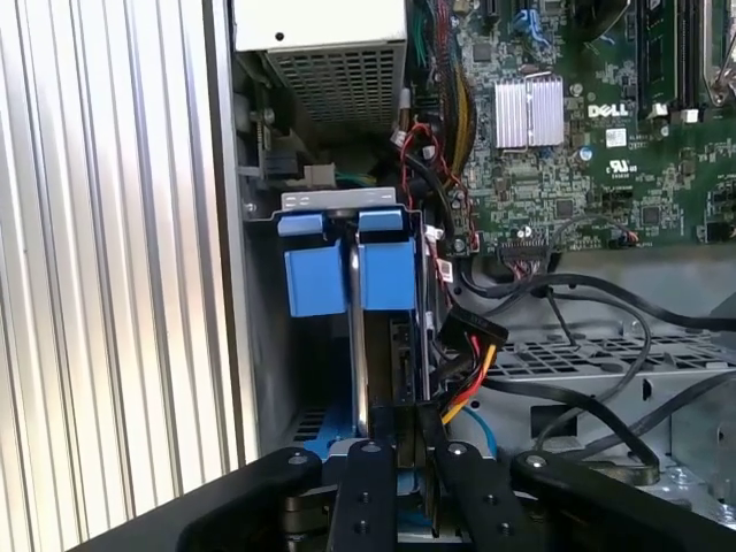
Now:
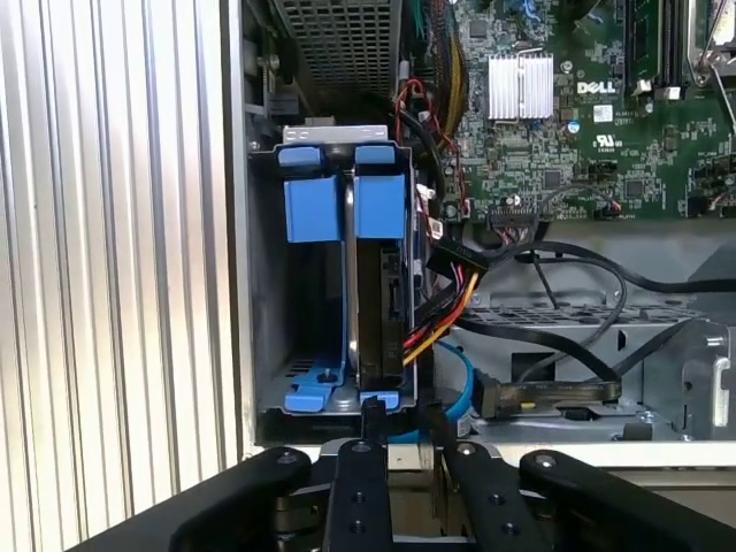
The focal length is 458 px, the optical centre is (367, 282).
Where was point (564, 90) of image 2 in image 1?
[574, 114]
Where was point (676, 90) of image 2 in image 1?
[694, 112]
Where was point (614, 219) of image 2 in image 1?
[630, 247]
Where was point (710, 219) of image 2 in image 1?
[730, 244]
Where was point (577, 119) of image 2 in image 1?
[589, 144]
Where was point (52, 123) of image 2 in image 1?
[38, 164]
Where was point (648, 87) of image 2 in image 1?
[664, 111]
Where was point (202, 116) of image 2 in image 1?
[195, 152]
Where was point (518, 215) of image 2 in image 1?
[529, 247]
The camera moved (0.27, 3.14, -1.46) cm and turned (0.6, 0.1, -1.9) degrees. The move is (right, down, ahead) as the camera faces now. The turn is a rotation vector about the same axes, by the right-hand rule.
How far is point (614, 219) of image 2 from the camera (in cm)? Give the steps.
Same point in image 1: (630, 247)
Lens distortion: small
Without the rotation = (630, 247) rotated by (-0.6, -0.1, 1.9) degrees = (630, 261)
Disparity in y = 261 − 219 = 42 px
Pixels from centre = 261 − 282 = -21 px
Depth = (focal length × move down − pixels from centre × move ahead) ÷ disparity = (458 × 3.14 − (-21) × (-1.46)) ÷ 42 = (1438.12 − 30.66) ÷ 42 = 1407.46 ÷ 42 = 33.5 cm
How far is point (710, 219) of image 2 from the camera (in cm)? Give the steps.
Same point in image 1: (730, 244)
Lens distortion: small
Without the rotation = (730, 244) rotated by (-0.6, -0.1, 1.9) degrees = (729, 261)
Disparity in y = 261 − 219 = 42 px
Pixels from centre = 261 − 282 = -21 px
Depth = (focal length × move down − pixels from centre × move ahead) ÷ disparity = (458 × 3.14 − (-21) × (-1.46)) ÷ 42 = (1438.12 − 30.66) ÷ 42 = 1407.46 ÷ 42 = 33.5 cm
